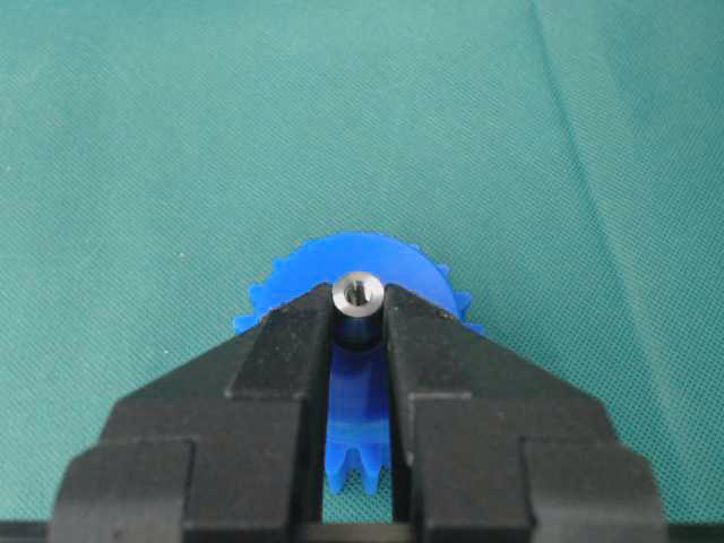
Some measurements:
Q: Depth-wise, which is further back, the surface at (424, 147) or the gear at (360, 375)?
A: The surface at (424, 147).
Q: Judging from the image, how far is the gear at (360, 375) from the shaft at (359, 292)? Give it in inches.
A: Approximately 0.9 inches.
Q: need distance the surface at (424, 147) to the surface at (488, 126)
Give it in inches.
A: Approximately 0.9 inches.
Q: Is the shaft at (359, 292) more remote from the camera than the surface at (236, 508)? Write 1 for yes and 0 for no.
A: 1
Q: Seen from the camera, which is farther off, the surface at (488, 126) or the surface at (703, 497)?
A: The surface at (488, 126).
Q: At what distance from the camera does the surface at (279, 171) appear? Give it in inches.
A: Approximately 9.5 inches.
